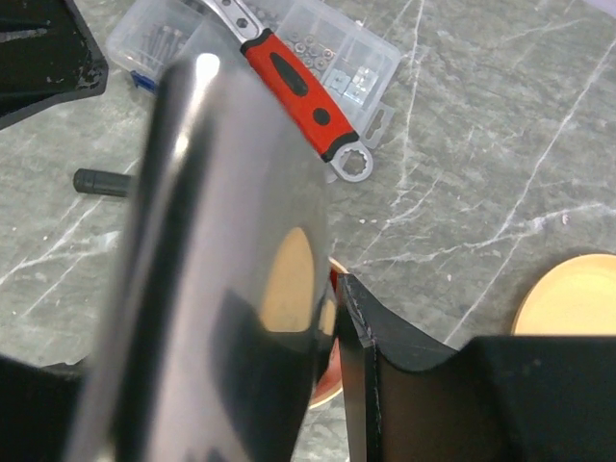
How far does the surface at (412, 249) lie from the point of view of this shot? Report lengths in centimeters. 37.1 centimeters.
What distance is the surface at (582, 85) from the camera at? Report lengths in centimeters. 44.0 centimeters.
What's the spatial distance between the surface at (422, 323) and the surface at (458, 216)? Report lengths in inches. 4.1 inches.
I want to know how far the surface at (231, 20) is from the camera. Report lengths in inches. 12.4 inches.
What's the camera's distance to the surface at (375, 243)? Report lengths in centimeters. 36.5 centimeters.
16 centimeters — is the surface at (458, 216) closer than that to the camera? Nope.
